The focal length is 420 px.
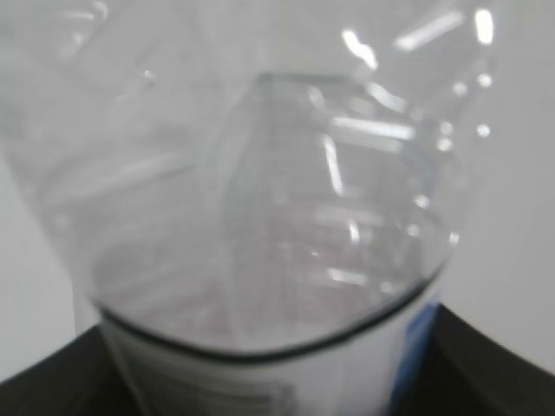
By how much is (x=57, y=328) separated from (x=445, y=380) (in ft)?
1.101

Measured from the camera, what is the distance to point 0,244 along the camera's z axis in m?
0.277

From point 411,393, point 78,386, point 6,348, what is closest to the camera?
point 78,386

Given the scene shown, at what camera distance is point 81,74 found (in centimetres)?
30.7

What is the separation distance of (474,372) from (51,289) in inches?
13.06

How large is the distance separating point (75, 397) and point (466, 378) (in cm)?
5.9

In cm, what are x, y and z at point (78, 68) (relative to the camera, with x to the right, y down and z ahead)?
(-14.4, -8.8, 30.7)

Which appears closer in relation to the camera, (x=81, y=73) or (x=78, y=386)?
(x=78, y=386)

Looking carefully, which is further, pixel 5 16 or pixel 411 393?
pixel 5 16

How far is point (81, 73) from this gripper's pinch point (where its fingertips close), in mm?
258

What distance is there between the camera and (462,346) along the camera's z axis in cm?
7.8

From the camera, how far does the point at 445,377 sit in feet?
0.232

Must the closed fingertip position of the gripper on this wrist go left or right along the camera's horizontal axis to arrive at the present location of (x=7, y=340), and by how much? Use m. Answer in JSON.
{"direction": "left", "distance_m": 0.172}

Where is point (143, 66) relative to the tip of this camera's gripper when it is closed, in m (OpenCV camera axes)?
(-0.097, -0.116, 0.188)

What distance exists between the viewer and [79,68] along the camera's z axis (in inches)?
12.10

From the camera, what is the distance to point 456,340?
80 mm

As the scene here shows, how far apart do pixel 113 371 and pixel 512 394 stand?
6.2cm

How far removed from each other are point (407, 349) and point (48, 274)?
30.7cm

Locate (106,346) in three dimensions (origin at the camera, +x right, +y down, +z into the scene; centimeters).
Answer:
(-3.2, 2.8, 7.9)

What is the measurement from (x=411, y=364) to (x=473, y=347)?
0.015 meters

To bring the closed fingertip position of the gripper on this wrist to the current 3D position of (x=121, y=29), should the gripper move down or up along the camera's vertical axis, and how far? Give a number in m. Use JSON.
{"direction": "up", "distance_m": 0.142}

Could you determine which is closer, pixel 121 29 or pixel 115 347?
pixel 115 347

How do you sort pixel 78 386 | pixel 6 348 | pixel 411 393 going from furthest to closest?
pixel 6 348 → pixel 411 393 → pixel 78 386

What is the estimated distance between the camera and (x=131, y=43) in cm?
30.9

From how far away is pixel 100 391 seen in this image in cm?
6.5

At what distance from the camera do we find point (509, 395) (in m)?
0.062

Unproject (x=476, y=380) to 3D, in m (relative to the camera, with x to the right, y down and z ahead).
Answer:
(0.031, 0.029, 0.067)
